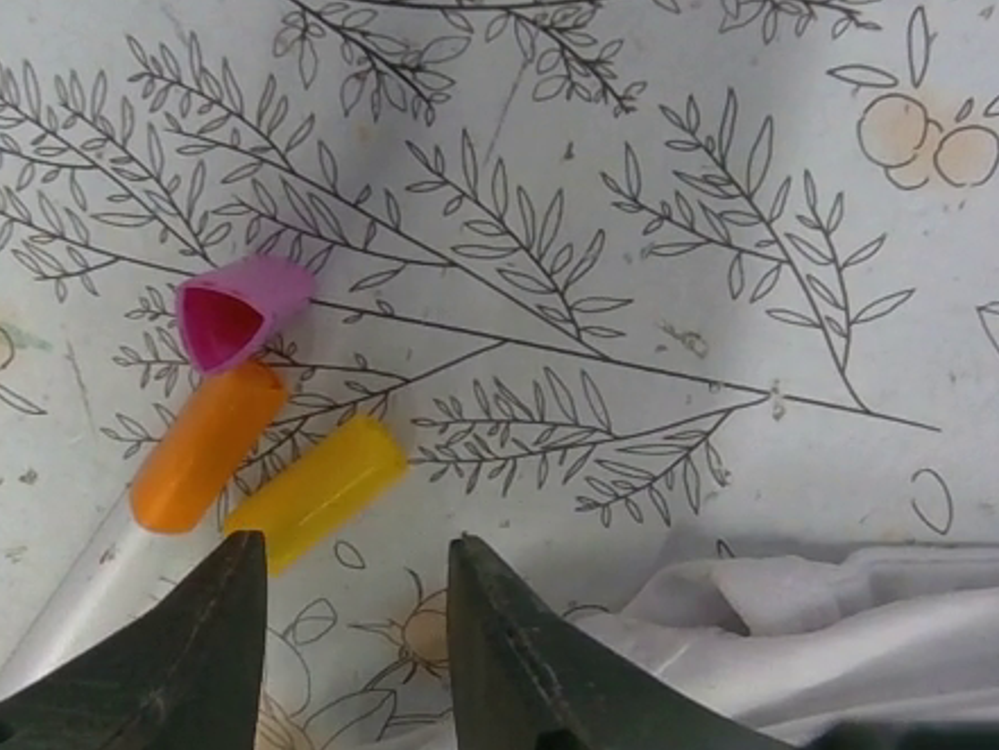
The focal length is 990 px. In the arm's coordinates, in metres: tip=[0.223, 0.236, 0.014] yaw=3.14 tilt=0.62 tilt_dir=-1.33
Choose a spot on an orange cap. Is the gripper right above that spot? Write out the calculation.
Orange cap: pixel (200, 452)
Spot straight below the gripper: (369, 523)
Offset right in the image ≈ -0.025 m
Offset up in the image ≈ 0.013 m
Image right, in the arm's axes = (cos(yaw), sin(yaw)) = (cos(3.14), sin(3.14)) = (-1.000, 0.002)
Image up, in the arm's axes = (-sin(yaw), cos(yaw)) = (-0.002, -1.000)
Move = offset right * image right + offset up * image up = -0.025 * (-1.000, 0.002) + 0.013 * (-0.002, -1.000) = (0.025, -0.013) m
Target = tip + move = (0.223, 0.236) + (0.025, -0.013) = (0.248, 0.223) m
Distance to move = sqrt(0.025^2 + (-0.013)^2) = 0.028 m
Lined up (within 0.02 m)? 0.028 >= 0.02, so no
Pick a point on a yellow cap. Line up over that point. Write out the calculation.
Yellow cap: pixel (327, 486)
Spot straight below the gripper: (369, 523)
Offset right in the image ≈ -0.005 m
Offset up in the image ≈ 0.008 m
Image right, in the arm's axes = (cos(yaw), sin(yaw)) = (cos(3.14), sin(3.14)) = (-1.000, 0.002)
Image up, in the arm's axes = (-sin(yaw), cos(yaw)) = (-0.002, -1.000)
Move = offset right * image right + offset up * image up = -0.005 * (-1.000, 0.002) + 0.008 * (-0.002, -1.000) = (0.005, -0.008) m
Target = tip + move = (0.223, 0.236) + (0.005, -0.008) = (0.228, 0.228) m
Distance to move = sqrt(0.005^2 + (-0.008)^2) = 0.009 m
Lined up to begin with (within 0.02 m)? 0.009 < 0.02, so yes
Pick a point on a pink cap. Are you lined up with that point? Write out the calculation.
Pink cap: pixel (248, 297)
Spot straight below the gripper: (369, 523)
Offset right in the image ≈ -0.010 m
Offset up in the image ≈ 0.041 m
Image right, in the arm's axes = (cos(yaw), sin(yaw)) = (cos(3.14), sin(3.14)) = (-1.000, 0.002)
Image up, in the arm's axes = (-sin(yaw), cos(yaw)) = (-0.002, -1.000)
Move = offset right * image right + offset up * image up = -0.010 * (-1.000, 0.002) + 0.041 * (-0.002, -1.000) = (0.010, -0.041) m
Target = tip + move = (0.223, 0.236) + (0.010, -0.041) = (0.233, 0.195) m
Distance to move = sqrt(0.010^2 + (-0.041)^2) = 0.042 m
Lined up (within 0.02 m)? 0.042 >= 0.02, so no
